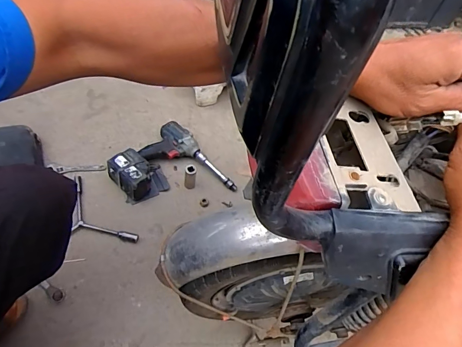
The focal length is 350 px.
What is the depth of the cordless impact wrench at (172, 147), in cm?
89.4
